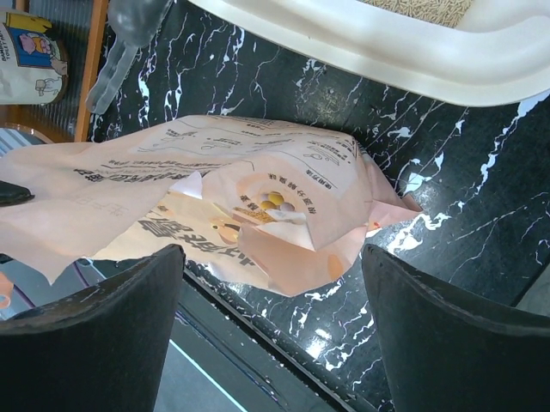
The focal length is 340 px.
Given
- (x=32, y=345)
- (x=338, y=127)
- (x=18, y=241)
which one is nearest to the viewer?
(x=32, y=345)

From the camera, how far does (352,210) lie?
22.7 cm

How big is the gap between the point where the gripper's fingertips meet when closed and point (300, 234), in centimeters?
4.0

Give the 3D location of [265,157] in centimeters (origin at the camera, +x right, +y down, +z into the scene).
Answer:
(-0.8, -3.3, 21.1)

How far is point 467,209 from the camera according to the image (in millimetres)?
308

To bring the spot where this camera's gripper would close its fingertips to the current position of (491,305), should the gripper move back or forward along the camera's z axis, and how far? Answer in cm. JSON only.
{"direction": "back", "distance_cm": 6.8}

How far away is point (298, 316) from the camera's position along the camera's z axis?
0.425 meters

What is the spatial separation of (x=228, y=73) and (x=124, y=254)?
0.840 ft

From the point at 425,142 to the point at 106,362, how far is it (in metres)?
0.308

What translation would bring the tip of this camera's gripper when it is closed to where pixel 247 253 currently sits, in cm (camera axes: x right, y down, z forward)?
(-1.4, 0.4, 2.9)

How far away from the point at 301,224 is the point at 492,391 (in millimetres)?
130

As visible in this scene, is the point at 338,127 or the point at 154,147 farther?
the point at 338,127

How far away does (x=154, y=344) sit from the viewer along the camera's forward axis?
0.366ft

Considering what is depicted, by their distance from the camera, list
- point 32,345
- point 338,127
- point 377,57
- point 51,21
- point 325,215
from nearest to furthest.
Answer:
point 32,345, point 325,215, point 377,57, point 338,127, point 51,21

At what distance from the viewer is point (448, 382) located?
0.076m

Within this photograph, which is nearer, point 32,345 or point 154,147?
point 32,345

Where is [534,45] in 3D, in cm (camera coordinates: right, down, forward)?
(13.9, -8.9, 18.1)

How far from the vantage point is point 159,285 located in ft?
0.383

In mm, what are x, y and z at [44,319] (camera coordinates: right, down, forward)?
(-50, 23, 70)

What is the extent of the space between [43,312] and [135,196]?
0.348 ft

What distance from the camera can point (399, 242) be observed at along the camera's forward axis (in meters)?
0.344

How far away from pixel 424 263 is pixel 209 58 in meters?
0.334

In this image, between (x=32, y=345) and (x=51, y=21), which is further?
(x=51, y=21)

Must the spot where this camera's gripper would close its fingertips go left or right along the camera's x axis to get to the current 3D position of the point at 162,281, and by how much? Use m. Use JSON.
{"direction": "left", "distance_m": 0.039}

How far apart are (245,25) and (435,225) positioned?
251 millimetres

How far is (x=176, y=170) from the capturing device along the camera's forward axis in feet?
0.699

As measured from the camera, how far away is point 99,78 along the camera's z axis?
465 mm
